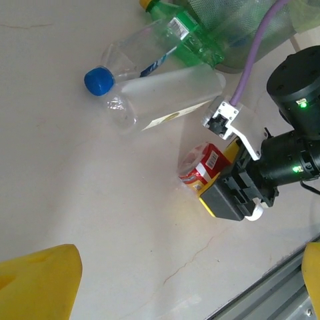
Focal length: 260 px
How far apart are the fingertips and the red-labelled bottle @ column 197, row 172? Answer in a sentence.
The gap is 23.9 cm.
